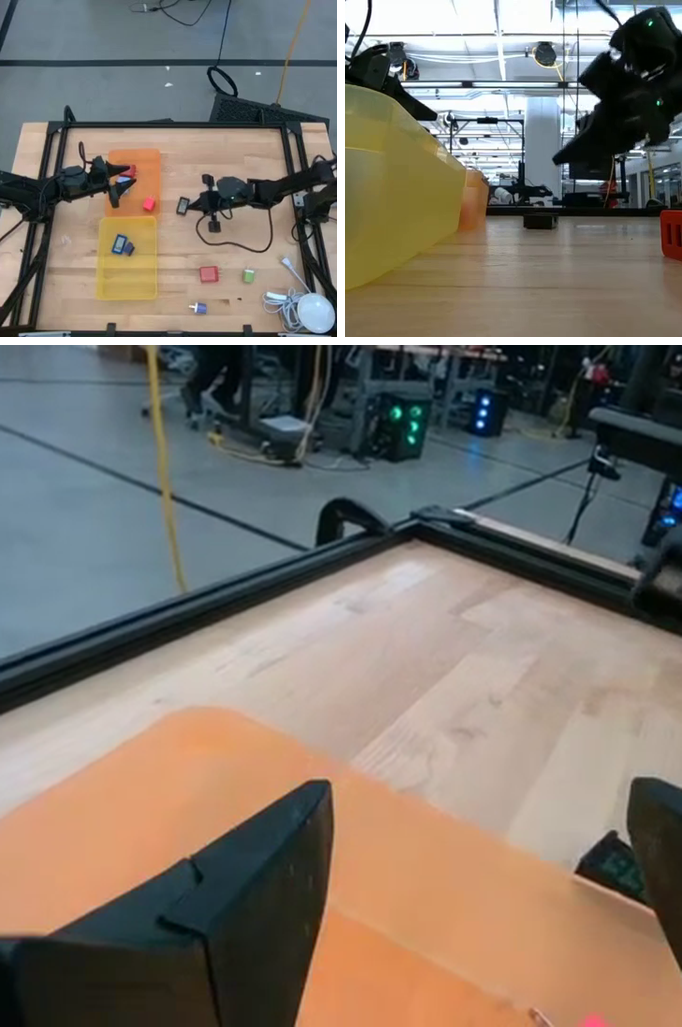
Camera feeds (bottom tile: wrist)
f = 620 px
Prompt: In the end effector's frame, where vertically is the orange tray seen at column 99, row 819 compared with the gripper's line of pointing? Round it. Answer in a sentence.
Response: In end-effector coordinates, the vertical delta from the gripper's pointing axis to the orange tray seen at column 99, row 819 is 9 centimetres down.

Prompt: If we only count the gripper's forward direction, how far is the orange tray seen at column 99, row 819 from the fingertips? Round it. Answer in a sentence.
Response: Measured along the approach axis, the fingertips are short of the orange tray seen at column 99, row 819 by 14 centimetres.

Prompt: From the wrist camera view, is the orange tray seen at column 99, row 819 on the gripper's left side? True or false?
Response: true

